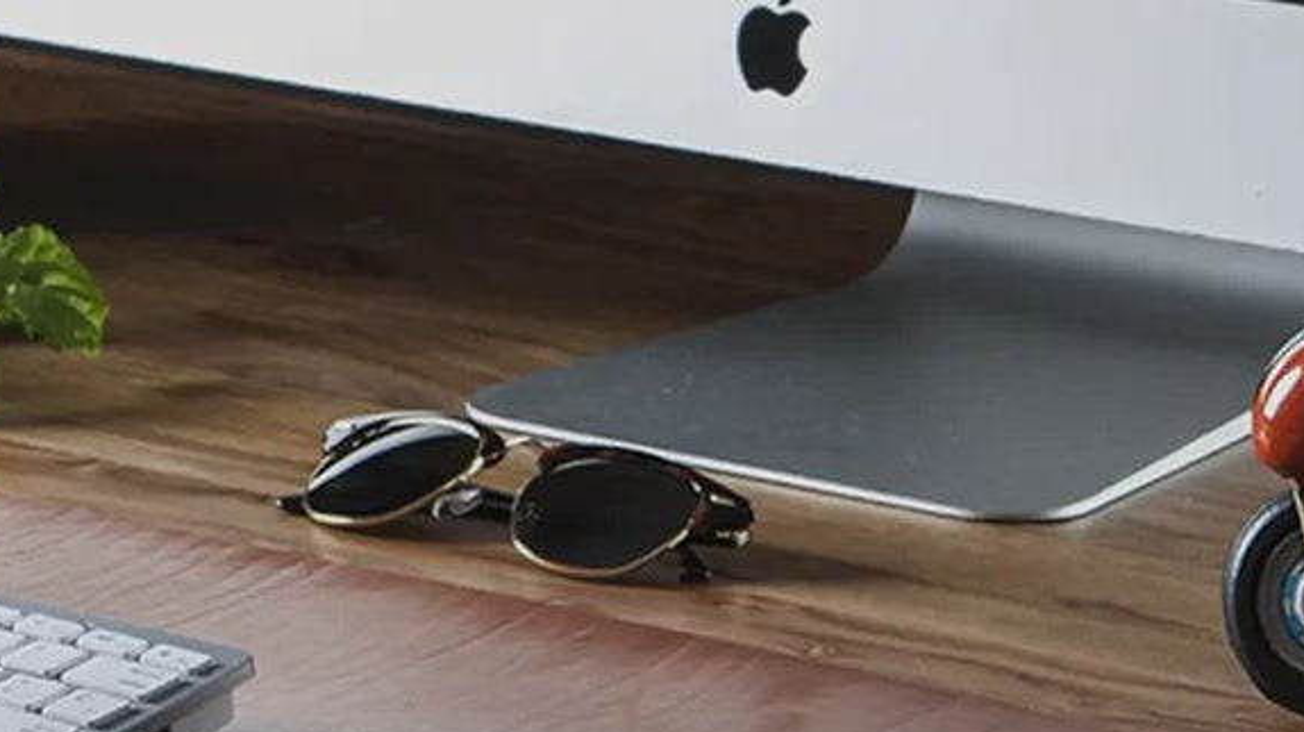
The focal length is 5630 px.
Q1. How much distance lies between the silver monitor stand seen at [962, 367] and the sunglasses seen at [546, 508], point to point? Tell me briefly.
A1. approx 0.21m

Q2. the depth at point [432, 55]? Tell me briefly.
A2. I'd estimate 1.68m.

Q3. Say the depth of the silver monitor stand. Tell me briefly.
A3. Around 1.68m.

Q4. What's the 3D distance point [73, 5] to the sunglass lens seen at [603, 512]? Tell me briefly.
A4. I get 0.32m.

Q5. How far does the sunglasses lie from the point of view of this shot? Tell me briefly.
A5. Estimated at 1.52m.

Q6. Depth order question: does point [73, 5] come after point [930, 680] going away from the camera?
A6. yes

